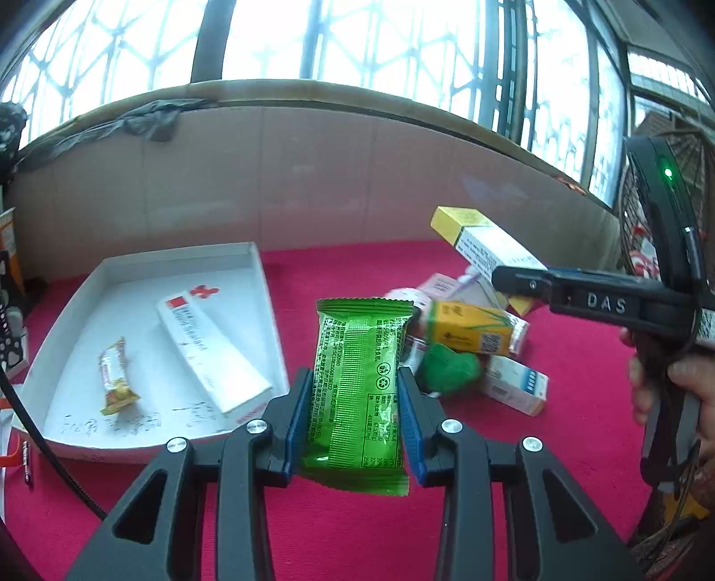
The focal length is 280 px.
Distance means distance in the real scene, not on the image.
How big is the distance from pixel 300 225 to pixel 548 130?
1.27 metres

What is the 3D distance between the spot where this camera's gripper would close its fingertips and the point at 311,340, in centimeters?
15.0

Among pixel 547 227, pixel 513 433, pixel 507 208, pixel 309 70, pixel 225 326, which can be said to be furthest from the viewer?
pixel 547 227

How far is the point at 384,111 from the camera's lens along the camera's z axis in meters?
0.44

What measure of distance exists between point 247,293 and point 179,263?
0.422 feet

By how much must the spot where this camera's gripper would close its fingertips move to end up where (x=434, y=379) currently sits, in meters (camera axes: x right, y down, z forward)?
(0.064, 0.025, 0.077)

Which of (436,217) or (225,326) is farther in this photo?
(225,326)

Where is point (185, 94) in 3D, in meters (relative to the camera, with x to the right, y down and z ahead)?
(-0.261, -0.323, 0.273)

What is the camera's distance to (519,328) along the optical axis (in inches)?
11.25

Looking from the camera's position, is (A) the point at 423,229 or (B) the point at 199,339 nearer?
(B) the point at 199,339

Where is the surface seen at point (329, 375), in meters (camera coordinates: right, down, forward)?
(-0.010, 0.031, 0.115)

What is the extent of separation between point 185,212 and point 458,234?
1.284 ft

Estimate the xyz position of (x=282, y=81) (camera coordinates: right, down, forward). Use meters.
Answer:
(-0.118, -0.366, 0.334)

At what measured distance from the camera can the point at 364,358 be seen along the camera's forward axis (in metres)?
0.12

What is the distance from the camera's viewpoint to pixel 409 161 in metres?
0.48

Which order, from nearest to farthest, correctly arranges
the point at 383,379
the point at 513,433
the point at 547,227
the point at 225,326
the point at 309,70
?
the point at 383,379, the point at 513,433, the point at 225,326, the point at 309,70, the point at 547,227

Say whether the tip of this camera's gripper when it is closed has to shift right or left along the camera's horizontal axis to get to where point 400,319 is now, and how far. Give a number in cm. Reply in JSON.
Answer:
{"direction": "right", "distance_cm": 2.2}

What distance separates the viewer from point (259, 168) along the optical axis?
37.8 cm

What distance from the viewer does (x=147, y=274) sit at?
1.058 feet

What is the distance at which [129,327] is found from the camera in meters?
0.24

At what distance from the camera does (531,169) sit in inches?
24.67

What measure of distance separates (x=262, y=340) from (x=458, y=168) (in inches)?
21.14

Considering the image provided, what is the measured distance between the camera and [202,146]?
31.9 cm

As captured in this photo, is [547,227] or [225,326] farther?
[547,227]

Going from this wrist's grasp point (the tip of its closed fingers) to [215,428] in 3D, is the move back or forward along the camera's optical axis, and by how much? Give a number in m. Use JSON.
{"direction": "forward", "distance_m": 0.039}

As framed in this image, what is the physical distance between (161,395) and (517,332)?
36.6cm

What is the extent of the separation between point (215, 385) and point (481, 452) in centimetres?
16.9
